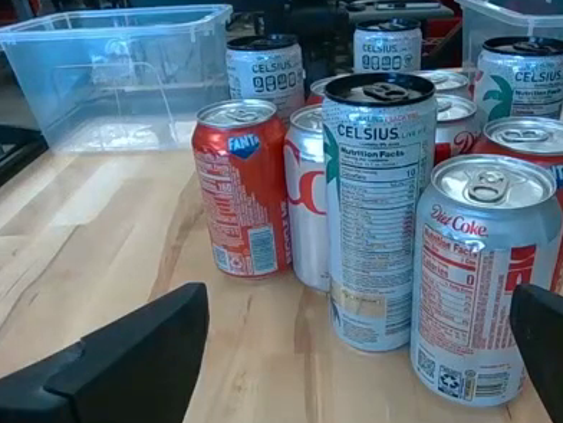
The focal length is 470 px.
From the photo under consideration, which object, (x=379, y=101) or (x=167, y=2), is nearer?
(x=379, y=101)

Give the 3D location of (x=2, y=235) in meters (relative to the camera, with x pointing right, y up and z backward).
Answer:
(-0.256, -0.022, -0.448)

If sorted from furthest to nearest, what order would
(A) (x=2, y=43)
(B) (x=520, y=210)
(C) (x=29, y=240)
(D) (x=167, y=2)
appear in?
(D) (x=167, y=2), (A) (x=2, y=43), (C) (x=29, y=240), (B) (x=520, y=210)

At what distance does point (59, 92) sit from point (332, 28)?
0.36 meters

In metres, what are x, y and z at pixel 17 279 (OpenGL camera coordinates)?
(-0.207, -0.054, -0.383)

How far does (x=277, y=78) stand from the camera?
0.34 meters

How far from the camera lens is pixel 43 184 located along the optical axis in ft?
1.78

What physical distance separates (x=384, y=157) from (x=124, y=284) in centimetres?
24.0

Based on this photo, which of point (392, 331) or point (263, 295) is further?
point (263, 295)

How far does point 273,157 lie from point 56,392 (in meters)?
0.25

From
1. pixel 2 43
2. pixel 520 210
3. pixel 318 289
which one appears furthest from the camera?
pixel 2 43

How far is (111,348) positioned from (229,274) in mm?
281

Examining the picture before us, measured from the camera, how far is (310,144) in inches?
10.93

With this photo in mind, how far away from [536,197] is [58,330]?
30.6 cm

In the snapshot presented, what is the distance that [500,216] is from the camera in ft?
0.60

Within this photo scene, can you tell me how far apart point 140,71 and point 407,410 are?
0.46 metres

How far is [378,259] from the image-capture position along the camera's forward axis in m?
0.24

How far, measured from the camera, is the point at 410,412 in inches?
9.45

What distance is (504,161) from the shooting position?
0.21m

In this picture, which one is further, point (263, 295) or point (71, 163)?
point (71, 163)

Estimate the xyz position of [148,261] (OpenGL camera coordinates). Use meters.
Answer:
(-0.107, -0.041, -0.389)

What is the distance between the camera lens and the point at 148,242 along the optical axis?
414 millimetres

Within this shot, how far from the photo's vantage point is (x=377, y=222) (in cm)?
23.1
